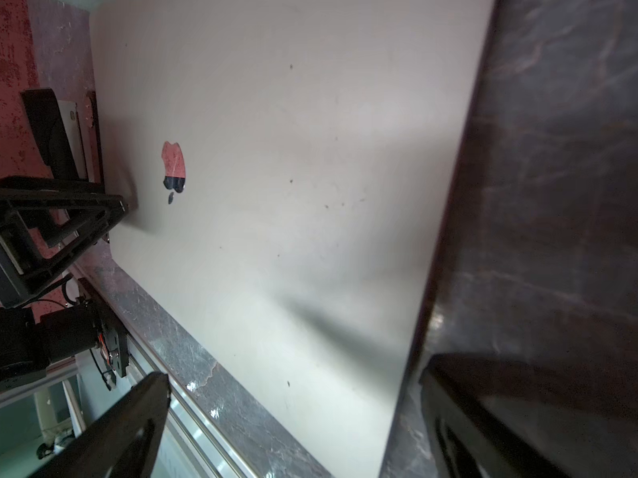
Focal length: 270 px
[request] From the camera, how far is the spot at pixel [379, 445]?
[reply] About 11.2 centimetres
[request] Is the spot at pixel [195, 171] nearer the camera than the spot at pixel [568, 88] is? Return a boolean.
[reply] False
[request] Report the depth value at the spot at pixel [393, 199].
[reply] About 8.9 centimetres
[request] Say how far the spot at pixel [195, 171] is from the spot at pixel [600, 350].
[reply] About 17.1 centimetres
